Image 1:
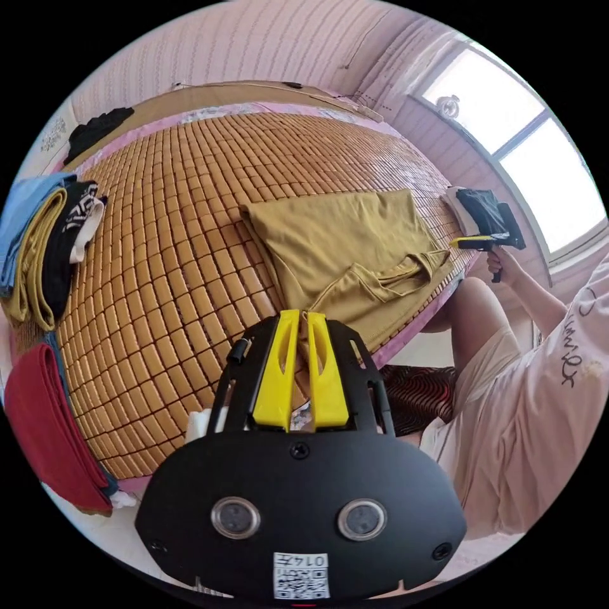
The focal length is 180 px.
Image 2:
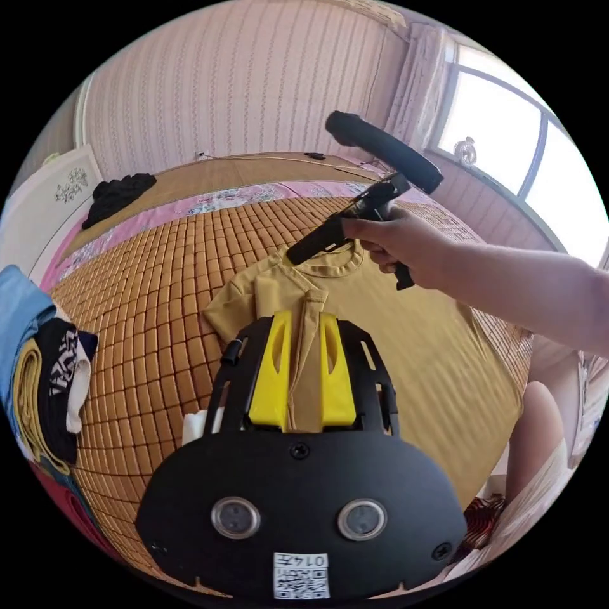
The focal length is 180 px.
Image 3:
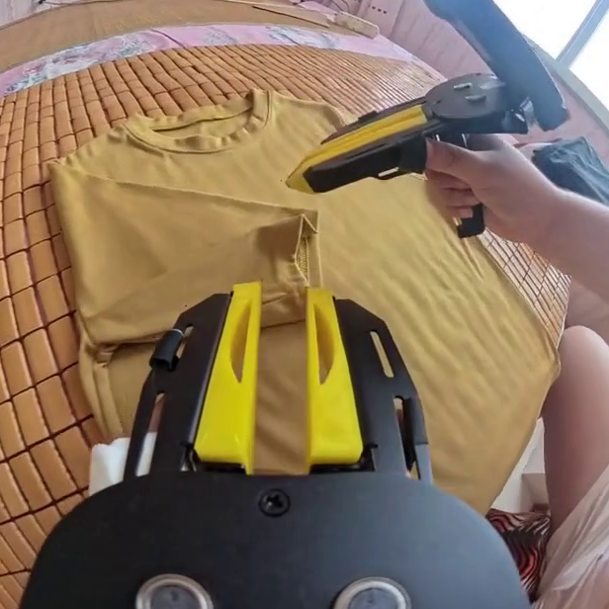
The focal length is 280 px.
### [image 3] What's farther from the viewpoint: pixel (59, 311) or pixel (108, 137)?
pixel (108, 137)

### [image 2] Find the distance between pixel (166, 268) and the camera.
0.289 metres

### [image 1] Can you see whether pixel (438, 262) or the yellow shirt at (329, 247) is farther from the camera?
pixel (438, 262)

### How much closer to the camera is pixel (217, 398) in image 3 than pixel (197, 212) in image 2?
0.358 metres

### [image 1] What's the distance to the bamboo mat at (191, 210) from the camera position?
0.238 metres

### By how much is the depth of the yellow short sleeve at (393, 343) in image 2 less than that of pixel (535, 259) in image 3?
0.159 metres

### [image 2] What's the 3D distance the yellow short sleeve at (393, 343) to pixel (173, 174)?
1.444 metres

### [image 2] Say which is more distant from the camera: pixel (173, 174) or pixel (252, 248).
pixel (173, 174)

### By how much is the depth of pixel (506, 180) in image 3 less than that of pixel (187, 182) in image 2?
0.486 metres

